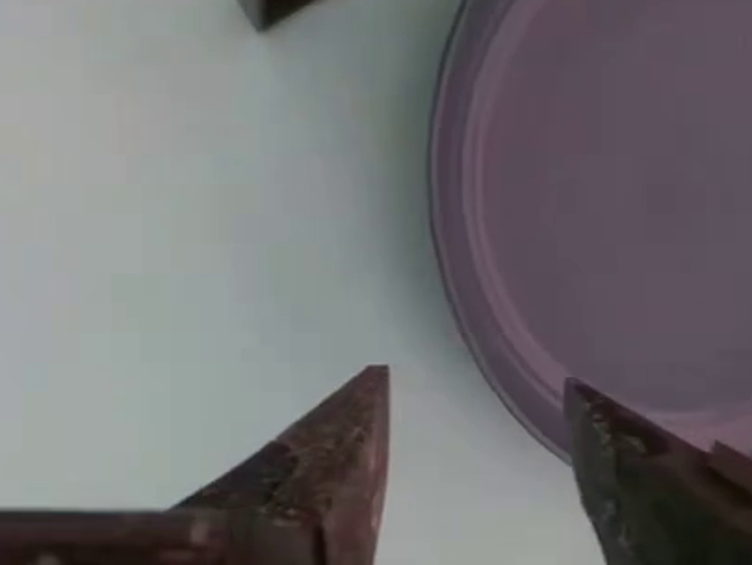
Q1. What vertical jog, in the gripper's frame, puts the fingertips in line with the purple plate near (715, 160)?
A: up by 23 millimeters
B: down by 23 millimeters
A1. A

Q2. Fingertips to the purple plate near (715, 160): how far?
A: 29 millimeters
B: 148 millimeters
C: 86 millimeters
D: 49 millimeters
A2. B

